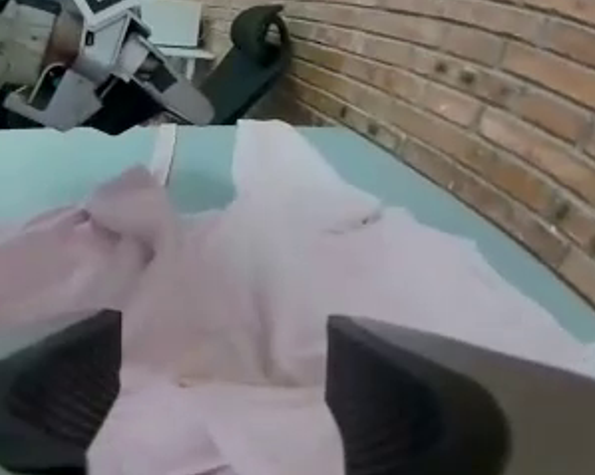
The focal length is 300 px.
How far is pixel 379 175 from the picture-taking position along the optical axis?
0.555m

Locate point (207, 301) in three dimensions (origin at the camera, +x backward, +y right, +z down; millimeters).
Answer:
(-239, -70, 54)

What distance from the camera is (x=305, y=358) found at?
22.8 cm

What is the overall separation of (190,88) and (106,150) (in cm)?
23.9

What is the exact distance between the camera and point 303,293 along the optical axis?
276 mm

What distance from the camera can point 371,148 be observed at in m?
0.666

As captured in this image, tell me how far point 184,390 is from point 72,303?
105 millimetres

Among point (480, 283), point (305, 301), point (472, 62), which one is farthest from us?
point (472, 62)

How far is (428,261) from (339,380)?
30.6 cm

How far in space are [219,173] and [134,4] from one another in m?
0.271

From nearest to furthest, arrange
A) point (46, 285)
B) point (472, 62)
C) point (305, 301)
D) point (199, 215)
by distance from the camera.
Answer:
point (46, 285), point (305, 301), point (199, 215), point (472, 62)

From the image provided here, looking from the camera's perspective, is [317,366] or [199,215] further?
[199,215]

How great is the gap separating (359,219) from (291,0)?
84.3 centimetres

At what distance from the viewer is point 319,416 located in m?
0.197

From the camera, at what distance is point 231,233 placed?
0.305 meters

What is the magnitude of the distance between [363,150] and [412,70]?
0.199 meters

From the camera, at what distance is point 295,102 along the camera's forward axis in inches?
35.02

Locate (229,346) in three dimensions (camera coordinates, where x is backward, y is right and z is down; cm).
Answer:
(-21.7, -4.6, 8.1)

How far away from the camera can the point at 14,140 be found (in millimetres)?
316

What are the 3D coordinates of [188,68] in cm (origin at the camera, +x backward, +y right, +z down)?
(-131.9, -54.5, -87.6)

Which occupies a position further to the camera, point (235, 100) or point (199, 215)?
point (235, 100)

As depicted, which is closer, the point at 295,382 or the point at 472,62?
the point at 295,382

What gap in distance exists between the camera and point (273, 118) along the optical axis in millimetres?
996
